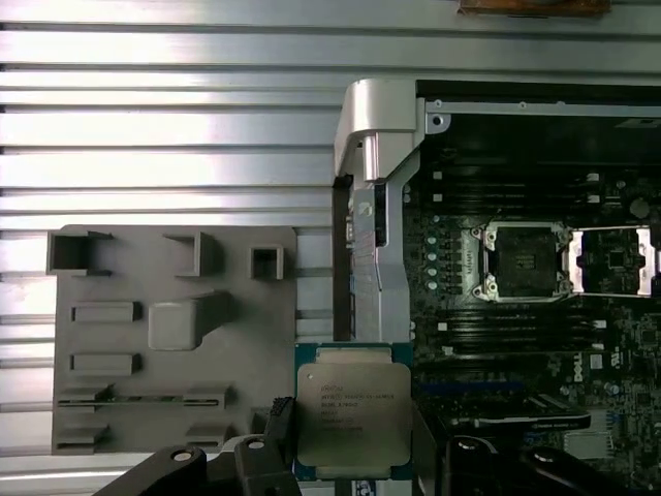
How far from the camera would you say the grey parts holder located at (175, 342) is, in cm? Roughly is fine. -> around 24 centimetres
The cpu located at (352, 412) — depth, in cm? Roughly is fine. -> around 15 centimetres
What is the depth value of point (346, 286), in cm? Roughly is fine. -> around 38 centimetres
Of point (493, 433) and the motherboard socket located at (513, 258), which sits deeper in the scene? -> the motherboard socket located at (513, 258)
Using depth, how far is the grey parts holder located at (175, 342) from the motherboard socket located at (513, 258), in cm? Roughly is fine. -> around 30 centimetres
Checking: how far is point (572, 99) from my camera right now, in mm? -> around 235 millimetres
